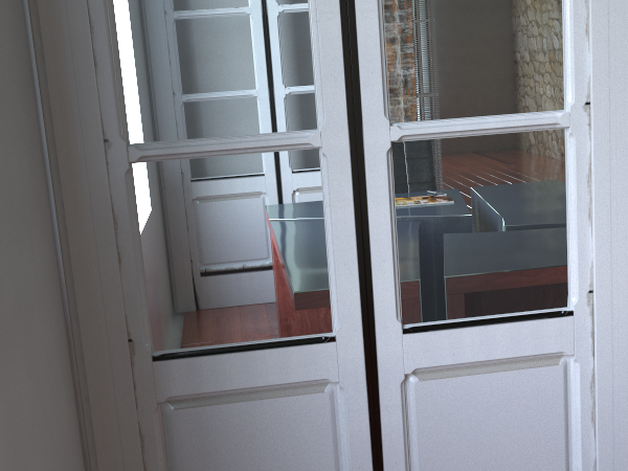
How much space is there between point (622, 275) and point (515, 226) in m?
0.27

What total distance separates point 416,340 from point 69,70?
0.93 m

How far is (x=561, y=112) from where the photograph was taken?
6.62 feet

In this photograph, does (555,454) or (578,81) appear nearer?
(578,81)

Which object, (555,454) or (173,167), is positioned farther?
(555,454)

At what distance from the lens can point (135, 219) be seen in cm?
196

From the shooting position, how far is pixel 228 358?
2029 mm

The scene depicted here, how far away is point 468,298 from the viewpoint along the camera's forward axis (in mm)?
2077

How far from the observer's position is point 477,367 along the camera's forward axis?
2113 millimetres

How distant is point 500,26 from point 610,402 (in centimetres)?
90

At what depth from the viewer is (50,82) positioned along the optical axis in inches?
73.9

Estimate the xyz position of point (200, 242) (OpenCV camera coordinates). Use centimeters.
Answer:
(-24, 1, 199)

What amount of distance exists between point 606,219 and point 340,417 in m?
0.75

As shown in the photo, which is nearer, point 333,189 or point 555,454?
point 333,189

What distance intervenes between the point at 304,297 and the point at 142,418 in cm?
44

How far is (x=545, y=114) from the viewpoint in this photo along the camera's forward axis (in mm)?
2014

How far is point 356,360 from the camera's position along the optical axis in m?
2.06

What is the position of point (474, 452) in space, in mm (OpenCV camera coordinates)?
(375, 507, 2143)

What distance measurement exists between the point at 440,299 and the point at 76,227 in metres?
0.80

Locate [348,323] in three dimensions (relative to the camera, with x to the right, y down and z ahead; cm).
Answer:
(8, 20, 204)

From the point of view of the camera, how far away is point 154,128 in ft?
6.36
